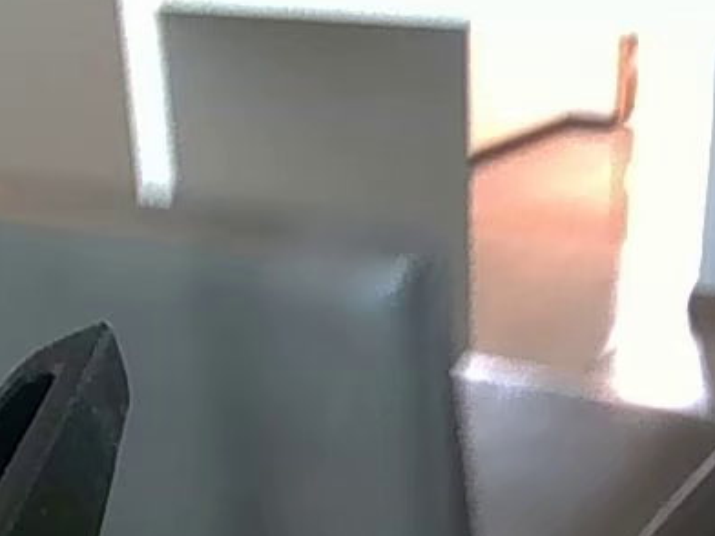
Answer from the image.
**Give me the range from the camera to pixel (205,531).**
45.6 cm

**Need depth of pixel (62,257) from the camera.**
45.2 cm

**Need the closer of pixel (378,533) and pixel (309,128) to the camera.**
pixel (378,533)

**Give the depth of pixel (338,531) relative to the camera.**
41.7 cm

